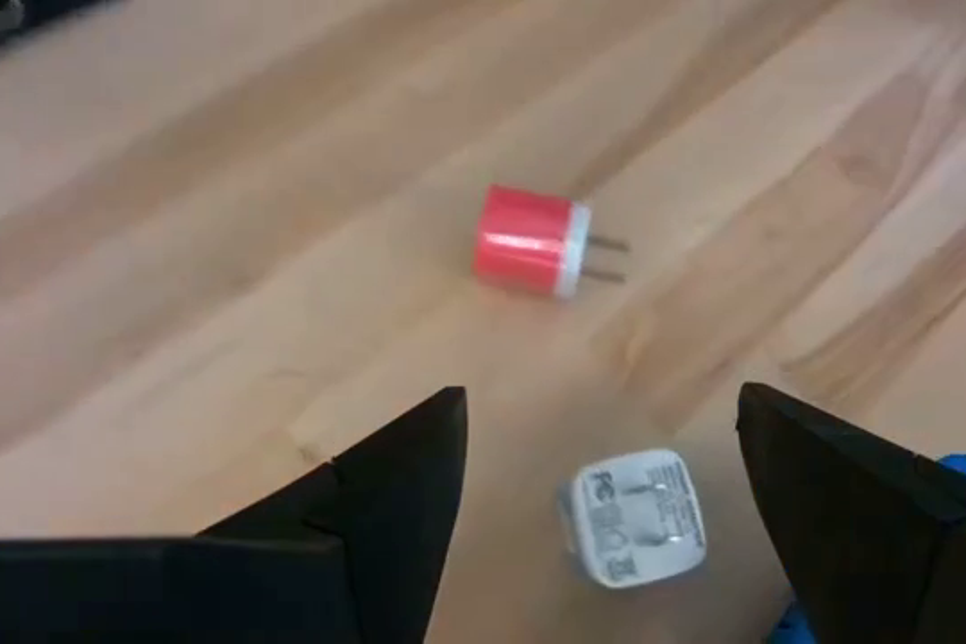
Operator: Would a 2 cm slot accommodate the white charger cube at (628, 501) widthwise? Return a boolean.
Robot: False
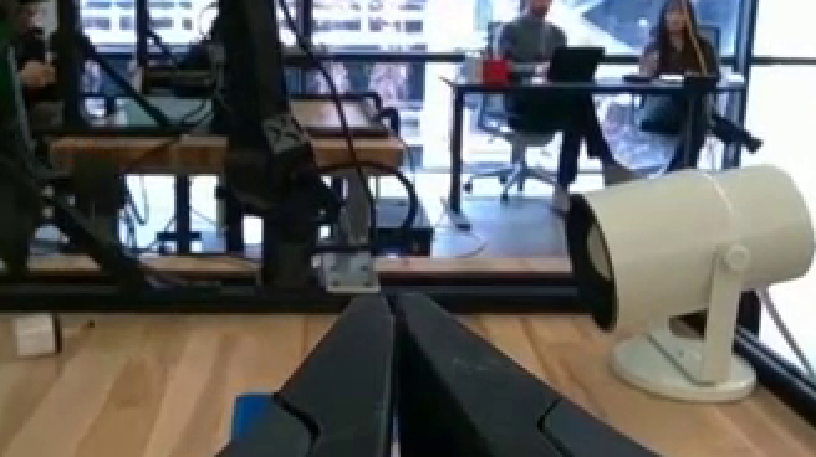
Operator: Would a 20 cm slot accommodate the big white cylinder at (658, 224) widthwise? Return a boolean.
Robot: True
